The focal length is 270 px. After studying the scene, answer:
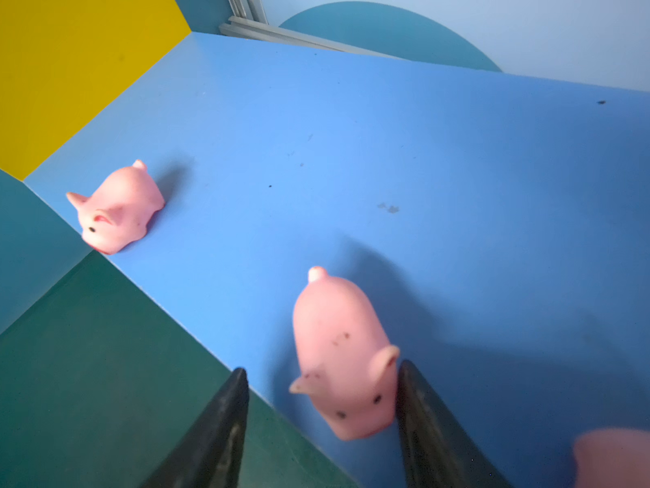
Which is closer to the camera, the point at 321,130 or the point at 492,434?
the point at 492,434

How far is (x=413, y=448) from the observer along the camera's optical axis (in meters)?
0.086

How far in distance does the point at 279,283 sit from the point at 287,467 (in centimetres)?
16.9

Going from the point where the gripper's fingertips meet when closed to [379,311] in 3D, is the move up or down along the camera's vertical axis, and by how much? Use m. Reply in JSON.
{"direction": "up", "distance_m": 0.019}

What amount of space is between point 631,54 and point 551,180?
0.177 meters

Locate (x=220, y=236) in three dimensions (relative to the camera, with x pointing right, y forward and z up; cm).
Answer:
(-5.6, 14.4, 0.4)

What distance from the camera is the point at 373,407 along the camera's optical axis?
3.13 inches

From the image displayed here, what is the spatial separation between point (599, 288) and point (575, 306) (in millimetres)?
11

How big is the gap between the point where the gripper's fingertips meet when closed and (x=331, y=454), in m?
0.023

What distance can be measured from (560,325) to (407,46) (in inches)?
11.88

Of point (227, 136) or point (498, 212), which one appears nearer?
point (498, 212)

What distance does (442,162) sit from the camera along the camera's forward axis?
0.136 m

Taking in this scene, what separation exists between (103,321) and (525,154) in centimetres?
40.6

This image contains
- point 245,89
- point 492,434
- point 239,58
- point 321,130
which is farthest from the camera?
point 239,58

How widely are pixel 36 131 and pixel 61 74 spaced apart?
0.149 ft

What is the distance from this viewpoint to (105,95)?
8.71 inches

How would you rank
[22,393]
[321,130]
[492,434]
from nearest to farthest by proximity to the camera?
[492,434] < [321,130] < [22,393]

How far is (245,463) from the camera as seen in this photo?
0.737 feet

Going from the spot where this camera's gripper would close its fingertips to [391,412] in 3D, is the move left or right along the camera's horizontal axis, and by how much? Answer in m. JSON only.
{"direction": "right", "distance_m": 0.024}

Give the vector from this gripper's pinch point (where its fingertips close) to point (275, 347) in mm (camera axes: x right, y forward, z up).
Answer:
(-17, 18, 4)

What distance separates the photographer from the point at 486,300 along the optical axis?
10.7 cm

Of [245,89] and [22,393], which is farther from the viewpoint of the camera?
[22,393]

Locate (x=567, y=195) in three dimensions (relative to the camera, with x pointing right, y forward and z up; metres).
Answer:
(0.101, 0.117, 0.019)

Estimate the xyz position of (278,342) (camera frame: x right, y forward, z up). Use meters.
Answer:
(-0.019, 0.116, -0.038)

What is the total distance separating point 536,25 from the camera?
0.216 meters

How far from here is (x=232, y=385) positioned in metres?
0.083

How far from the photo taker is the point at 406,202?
130 mm
